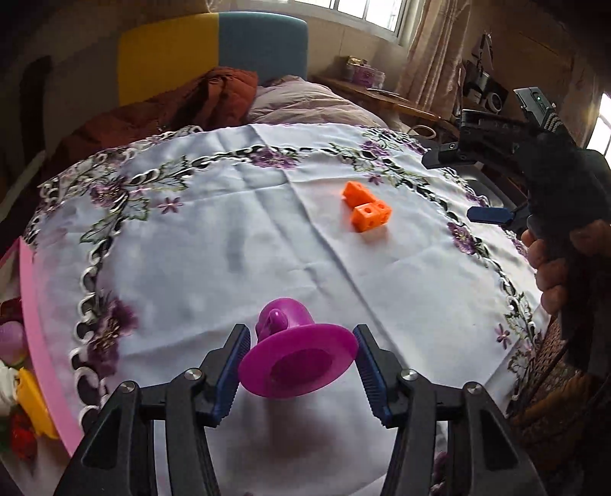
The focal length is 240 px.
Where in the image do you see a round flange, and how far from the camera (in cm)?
(298, 359), 9.7 cm

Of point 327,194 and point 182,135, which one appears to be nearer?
point 327,194

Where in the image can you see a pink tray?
(36, 328)

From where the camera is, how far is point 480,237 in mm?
270

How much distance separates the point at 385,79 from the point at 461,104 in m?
0.615

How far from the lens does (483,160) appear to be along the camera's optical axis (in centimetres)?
11.6

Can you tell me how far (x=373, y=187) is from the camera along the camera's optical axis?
29.4 cm

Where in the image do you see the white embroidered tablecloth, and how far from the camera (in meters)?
(214,244), 0.188 meters

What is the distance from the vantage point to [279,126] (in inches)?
15.14

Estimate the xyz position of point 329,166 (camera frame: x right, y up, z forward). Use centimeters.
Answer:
(4.1, 14.0, 30.6)

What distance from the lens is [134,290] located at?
5.77 inches

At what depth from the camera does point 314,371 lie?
0.103 meters

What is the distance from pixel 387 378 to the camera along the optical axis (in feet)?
0.237

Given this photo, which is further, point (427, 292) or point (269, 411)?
point (427, 292)

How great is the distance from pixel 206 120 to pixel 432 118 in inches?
41.82

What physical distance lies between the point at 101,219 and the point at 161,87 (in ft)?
2.320

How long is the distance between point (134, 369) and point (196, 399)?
90 millimetres

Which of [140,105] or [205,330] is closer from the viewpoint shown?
[205,330]

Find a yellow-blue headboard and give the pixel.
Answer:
[214, 57]

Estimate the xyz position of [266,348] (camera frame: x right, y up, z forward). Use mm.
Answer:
(-13, -31, 86)

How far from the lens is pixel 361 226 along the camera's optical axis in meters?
0.227
